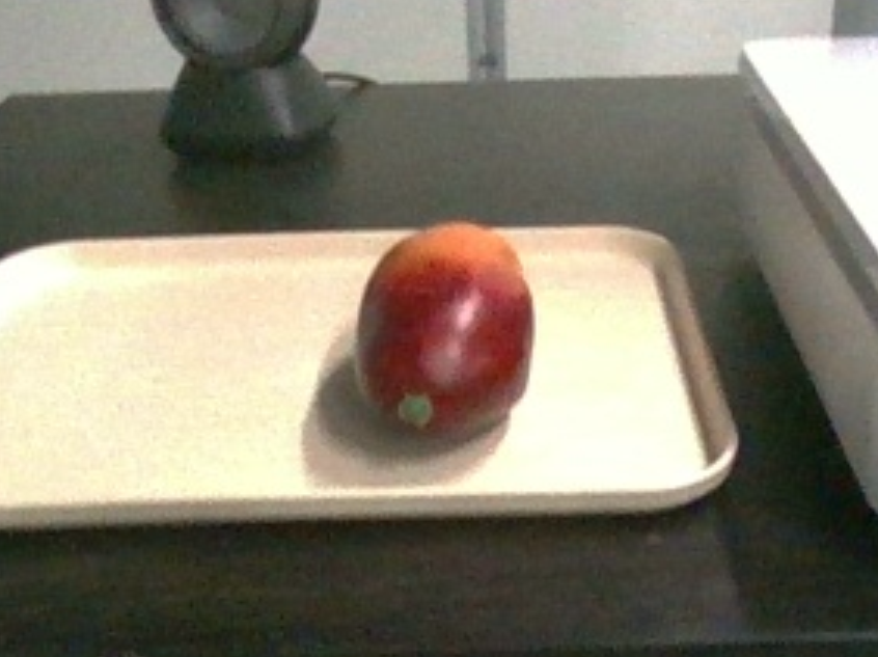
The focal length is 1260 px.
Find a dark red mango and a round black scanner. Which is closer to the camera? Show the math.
Dark red mango: pixel (446, 328), depth ~ 40.8 cm
Round black scanner: pixel (244, 32), depth ~ 70.1 cm
Depths: 40.8 < 70.1
Closer to the camera: dark red mango
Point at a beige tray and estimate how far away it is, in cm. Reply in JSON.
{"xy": [85, 393], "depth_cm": 47.4}
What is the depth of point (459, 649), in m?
0.344
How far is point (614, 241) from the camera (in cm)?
56.7
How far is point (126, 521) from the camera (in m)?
0.396
